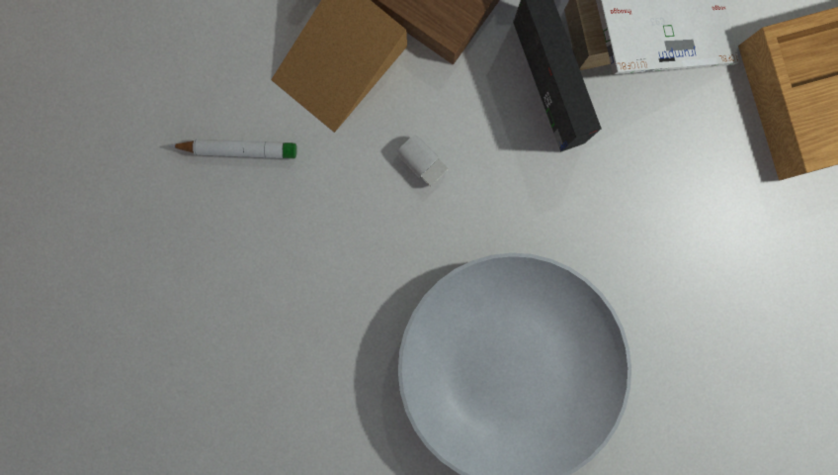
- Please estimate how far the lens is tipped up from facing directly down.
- 3 degrees
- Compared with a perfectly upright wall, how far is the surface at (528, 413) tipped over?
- 90 degrees
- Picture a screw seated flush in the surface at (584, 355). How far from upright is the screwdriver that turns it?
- 30 degrees
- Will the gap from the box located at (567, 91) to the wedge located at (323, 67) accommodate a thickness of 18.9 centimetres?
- no
